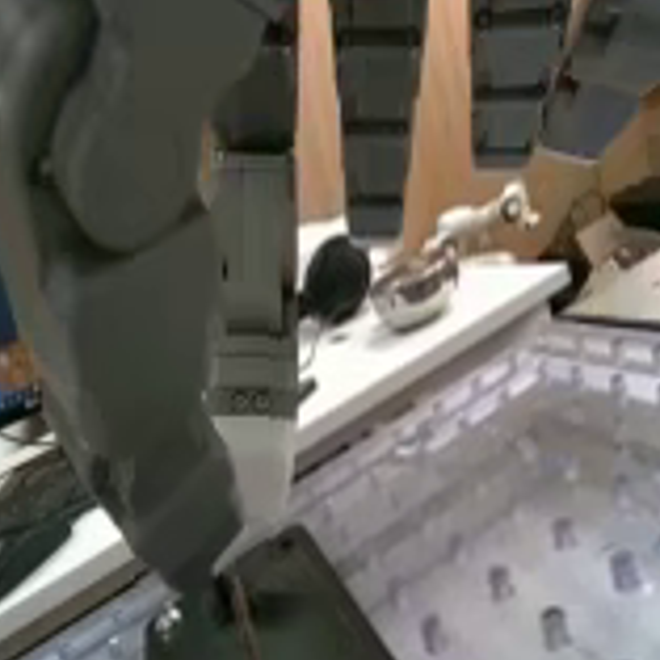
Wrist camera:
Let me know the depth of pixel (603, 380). Roughly 248 mm.
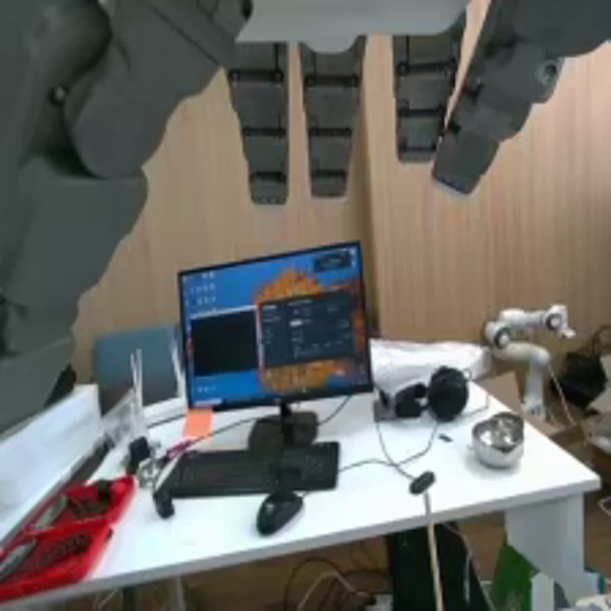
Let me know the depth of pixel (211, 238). Roughly 2681 mm.
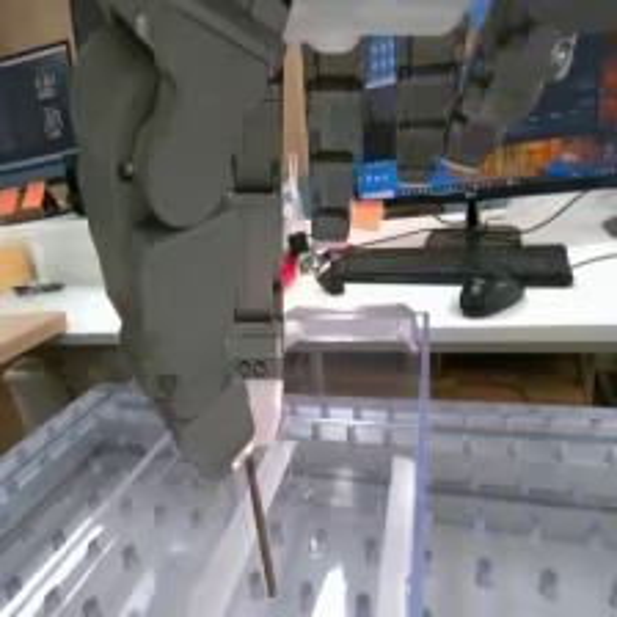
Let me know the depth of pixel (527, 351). Roughly 512 mm.
